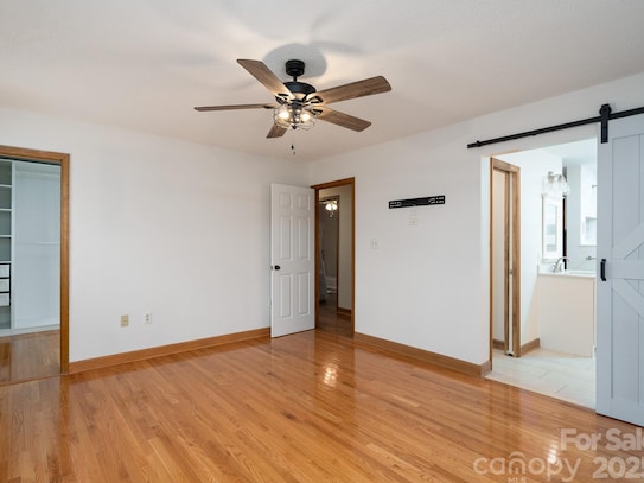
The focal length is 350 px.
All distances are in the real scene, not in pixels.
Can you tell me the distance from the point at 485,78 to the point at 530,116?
78cm

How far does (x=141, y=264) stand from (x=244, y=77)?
2402mm

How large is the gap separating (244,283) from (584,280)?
3993 mm

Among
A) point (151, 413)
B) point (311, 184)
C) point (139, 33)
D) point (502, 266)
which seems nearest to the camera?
point (139, 33)

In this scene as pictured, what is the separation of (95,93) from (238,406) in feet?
8.99

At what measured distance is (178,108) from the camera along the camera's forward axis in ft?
10.1

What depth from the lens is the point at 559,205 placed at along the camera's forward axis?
198 inches

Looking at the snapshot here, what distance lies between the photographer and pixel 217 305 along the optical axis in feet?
14.4

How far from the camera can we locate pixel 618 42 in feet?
7.27

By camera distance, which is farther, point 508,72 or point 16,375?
point 16,375

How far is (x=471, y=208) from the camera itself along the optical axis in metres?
3.54

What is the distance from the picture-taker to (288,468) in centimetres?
199

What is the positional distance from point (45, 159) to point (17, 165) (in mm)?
1978

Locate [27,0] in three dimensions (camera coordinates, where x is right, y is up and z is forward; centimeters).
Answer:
(-146, 120, 169)

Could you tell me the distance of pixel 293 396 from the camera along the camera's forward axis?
2.91 metres

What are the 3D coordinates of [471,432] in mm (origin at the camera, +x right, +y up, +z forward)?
(1002, -1290, 2425)

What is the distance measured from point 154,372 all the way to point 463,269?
3221mm

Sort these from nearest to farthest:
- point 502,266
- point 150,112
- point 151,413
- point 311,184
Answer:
point 151,413
point 150,112
point 502,266
point 311,184

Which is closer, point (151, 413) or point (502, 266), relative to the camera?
point (151, 413)

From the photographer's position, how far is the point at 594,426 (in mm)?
2562

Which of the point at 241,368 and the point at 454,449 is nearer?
the point at 454,449

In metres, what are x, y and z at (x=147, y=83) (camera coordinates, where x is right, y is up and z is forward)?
(-1.31, 1.18, 2.60)

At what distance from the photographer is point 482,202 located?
349 cm
